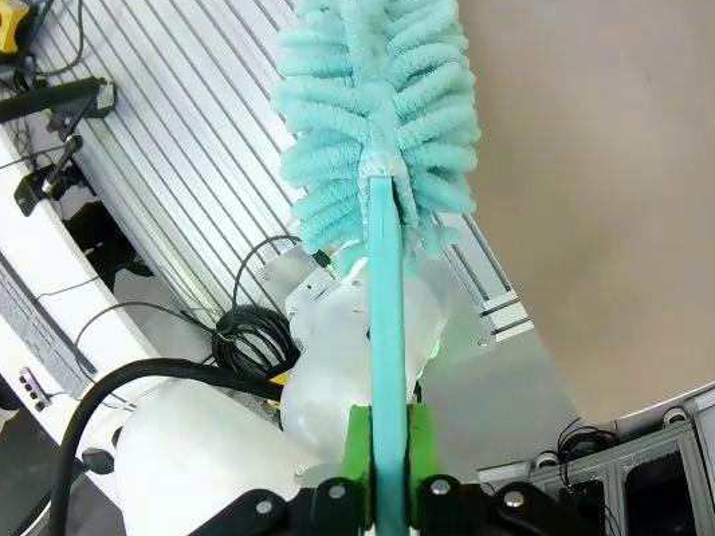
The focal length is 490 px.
- far object the soft microfibre duster at pixel (376,94) vs the surface at (231,208): surface at (231,208)
- which farther the surface at (105,126) or the surface at (703,15): surface at (105,126)
- range to the surface at (552,335) (m): 0.412
